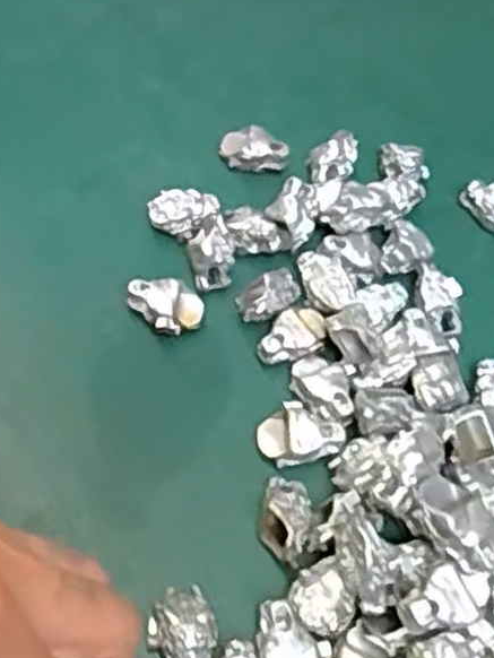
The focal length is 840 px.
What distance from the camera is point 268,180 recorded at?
32.9 centimetres

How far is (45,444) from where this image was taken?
0.883 ft

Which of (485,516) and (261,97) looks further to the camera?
(261,97)

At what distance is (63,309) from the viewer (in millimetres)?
293

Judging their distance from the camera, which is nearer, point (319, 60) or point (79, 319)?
point (79, 319)

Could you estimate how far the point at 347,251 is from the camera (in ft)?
0.984

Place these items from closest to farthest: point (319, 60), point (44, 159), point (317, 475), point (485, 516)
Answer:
1. point (485, 516)
2. point (317, 475)
3. point (44, 159)
4. point (319, 60)

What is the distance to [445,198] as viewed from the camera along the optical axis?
1.080 ft

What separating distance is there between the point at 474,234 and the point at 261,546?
14.1cm

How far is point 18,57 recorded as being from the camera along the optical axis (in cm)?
34.3

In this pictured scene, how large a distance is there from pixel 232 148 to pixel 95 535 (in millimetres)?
152

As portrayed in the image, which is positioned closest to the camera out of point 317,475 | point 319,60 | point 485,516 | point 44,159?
point 485,516

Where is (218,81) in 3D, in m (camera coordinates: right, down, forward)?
(-0.012, -0.106, 0.353)

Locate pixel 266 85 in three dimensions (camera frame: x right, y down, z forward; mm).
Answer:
(8, -104, 352)

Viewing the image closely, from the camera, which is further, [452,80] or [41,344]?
[452,80]

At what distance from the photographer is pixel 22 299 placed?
295mm

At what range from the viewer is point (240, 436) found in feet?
0.895

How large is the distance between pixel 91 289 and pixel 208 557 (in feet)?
0.325

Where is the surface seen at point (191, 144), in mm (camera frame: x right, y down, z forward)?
(-23, -75, 333)

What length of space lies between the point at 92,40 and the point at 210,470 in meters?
0.198

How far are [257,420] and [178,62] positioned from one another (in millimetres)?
167

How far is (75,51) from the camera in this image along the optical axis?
349 millimetres

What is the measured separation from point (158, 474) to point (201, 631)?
48 mm
